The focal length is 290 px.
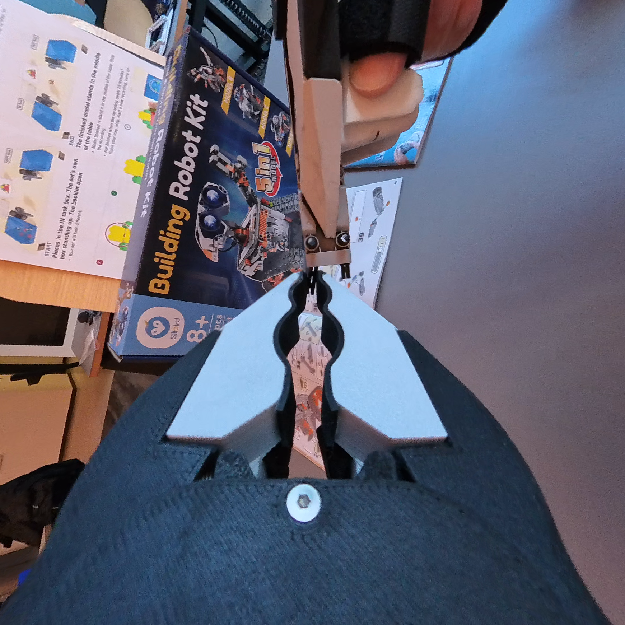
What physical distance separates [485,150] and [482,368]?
0.210 m

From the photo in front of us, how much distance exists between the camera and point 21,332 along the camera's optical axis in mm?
1240

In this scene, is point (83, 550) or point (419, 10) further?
point (419, 10)

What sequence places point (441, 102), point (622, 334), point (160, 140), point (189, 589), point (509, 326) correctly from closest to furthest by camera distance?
point (189, 589), point (622, 334), point (509, 326), point (160, 140), point (441, 102)

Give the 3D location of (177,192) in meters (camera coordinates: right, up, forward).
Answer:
(-0.132, 0.119, 0.279)

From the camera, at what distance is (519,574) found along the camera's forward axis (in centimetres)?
4.4

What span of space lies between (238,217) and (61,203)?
201 millimetres

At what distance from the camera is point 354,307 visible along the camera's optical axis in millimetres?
107

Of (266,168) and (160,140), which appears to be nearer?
(160,140)

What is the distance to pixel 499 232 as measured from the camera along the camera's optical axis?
260mm

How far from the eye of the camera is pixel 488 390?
0.253m

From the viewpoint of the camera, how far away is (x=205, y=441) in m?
0.065

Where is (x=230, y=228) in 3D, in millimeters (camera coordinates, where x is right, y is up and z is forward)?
(-93, 97, 323)

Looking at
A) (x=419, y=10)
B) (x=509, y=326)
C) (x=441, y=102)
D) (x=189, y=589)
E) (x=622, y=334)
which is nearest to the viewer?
(x=189, y=589)

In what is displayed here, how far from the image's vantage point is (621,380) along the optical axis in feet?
0.651

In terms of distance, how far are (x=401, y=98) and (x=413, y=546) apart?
0.506 feet

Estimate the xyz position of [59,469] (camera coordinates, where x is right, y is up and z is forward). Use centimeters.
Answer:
(-187.2, -115.1, 219.6)

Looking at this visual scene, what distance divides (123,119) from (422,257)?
0.399 meters

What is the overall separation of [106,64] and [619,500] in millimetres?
635

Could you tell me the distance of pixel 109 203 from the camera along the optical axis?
0.346 metres

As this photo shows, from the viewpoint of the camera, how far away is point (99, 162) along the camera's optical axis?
1.114 ft

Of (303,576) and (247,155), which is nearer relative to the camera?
(303,576)

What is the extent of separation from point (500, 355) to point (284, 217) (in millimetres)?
284
